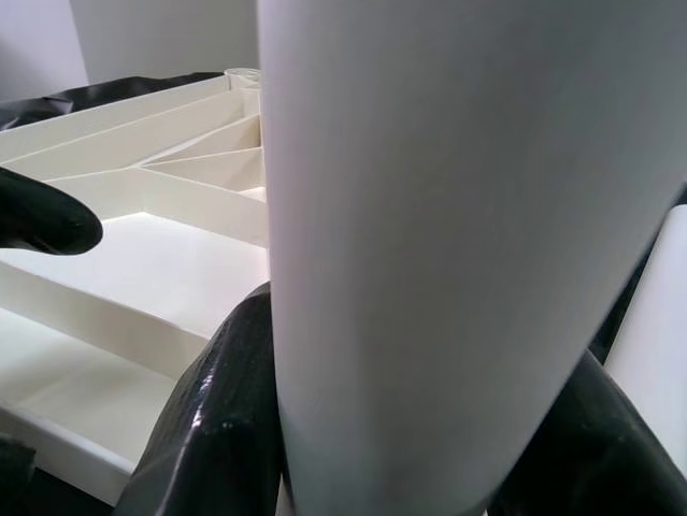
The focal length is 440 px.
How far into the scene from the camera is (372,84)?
0.147 feet

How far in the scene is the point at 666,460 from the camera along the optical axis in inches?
2.31

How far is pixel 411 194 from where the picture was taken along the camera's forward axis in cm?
4.8

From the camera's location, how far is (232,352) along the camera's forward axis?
6.2 centimetres

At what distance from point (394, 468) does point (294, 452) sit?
0.048 feet

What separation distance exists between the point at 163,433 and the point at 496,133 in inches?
2.11

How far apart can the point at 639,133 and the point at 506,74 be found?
1.6cm

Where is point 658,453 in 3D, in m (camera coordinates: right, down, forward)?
(0.042, 0.026, 0.059)

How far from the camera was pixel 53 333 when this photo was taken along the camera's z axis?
20.6 cm

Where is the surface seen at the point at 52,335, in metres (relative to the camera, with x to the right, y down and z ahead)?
(-0.137, 0.037, 0.205)

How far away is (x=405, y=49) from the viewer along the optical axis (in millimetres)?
42

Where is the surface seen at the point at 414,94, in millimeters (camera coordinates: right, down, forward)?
(7, -17, 44)

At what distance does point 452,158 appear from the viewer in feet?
0.150

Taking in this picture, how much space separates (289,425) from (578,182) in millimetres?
47

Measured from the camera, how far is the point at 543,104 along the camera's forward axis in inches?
1.67

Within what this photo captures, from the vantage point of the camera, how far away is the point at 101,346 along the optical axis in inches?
7.83
